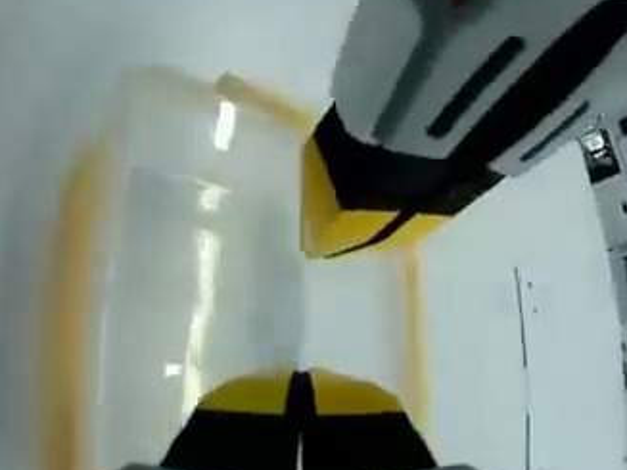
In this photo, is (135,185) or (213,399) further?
(135,185)

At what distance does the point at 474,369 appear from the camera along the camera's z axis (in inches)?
12.83

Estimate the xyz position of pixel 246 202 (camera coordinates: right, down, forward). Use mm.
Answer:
(-39, -19, 232)

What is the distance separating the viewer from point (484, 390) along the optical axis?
1.079ft

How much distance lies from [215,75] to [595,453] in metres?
0.80

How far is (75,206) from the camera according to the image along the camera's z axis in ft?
0.56

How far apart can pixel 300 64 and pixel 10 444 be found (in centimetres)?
31.3

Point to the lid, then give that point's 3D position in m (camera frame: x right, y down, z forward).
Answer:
(208,277), at (-0.055, 0.023, 0.205)

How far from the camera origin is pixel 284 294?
232mm

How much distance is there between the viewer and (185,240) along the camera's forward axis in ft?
0.67

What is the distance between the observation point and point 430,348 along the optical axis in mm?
297

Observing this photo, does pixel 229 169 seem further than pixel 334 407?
Yes

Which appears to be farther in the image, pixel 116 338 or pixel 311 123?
pixel 311 123

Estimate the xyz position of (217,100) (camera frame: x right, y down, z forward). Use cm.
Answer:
(-6.0, -8.4, 23.9)

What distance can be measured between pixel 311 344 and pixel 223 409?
14.9 centimetres

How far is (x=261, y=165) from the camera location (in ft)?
0.81

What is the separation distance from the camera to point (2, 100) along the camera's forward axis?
15.3 cm

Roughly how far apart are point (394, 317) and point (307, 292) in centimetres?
7.6
